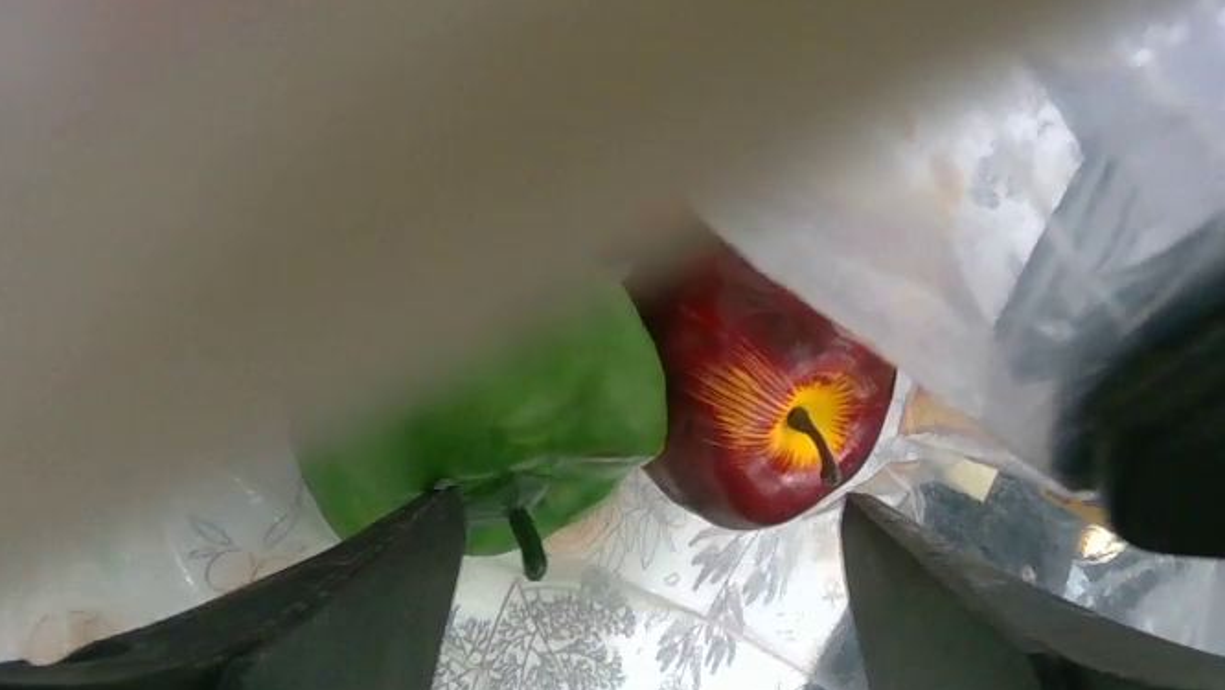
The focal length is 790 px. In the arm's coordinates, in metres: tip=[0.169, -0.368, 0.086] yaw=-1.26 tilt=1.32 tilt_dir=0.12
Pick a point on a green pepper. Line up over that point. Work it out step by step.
Green pepper: pixel (532, 433)
Spot straight below the gripper: (477, 571)
Offset right in the image ≈ -0.024 m, after correcting for the viewing angle (in raw pixels, the point is right of the landing spot)
Offset up in the image ≈ 0.012 m
Image right, in the arm's axes = (cos(yaw), sin(yaw)) = (cos(-1.26), sin(-1.26)) = (0.306, -0.952)
Image up, in the arm's axes = (-sin(yaw), cos(yaw)) = (0.952, 0.306)
Move = offset right × image right + offset up × image up = -0.024 × (0.306, -0.952) + 0.012 × (0.952, 0.306) = (0.004, 0.027) m
New position = tip + move = (0.169, -0.368) + (0.004, 0.027) = (0.173, -0.341) m
Length of the move = √(0.004² + 0.027²) = 0.027 m
Lined up before the move (within 0.02 m)? 0.027 ≥ 0.02, so no
